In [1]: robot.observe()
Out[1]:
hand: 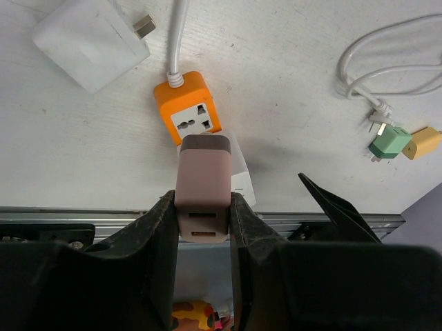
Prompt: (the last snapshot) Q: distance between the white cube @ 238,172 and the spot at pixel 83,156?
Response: Approximately 0.170 m

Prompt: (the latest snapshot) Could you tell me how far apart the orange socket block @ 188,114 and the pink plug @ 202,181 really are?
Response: Approximately 0.133 m

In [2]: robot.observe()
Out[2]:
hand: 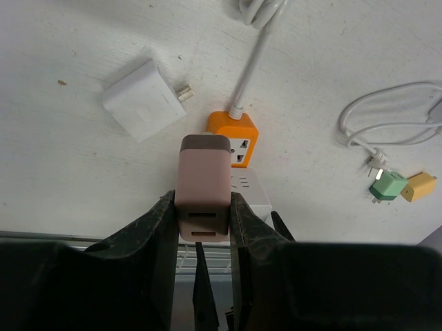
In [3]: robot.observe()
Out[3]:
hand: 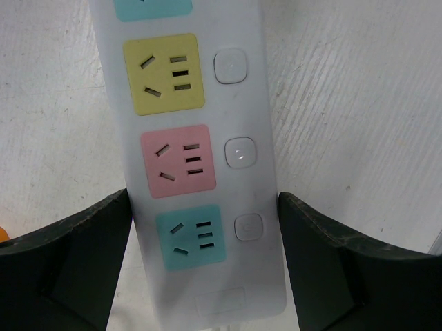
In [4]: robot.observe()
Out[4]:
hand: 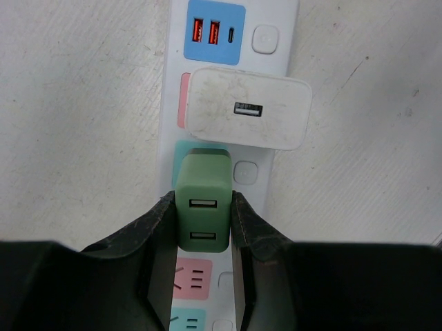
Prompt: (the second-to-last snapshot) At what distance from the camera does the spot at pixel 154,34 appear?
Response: Approximately 0.122 m

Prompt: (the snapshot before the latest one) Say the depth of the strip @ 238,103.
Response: Approximately 0.131 m

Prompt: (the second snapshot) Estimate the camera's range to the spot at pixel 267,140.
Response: Approximately 0.343 m

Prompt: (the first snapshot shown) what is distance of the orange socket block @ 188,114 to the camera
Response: Approximately 0.248 m

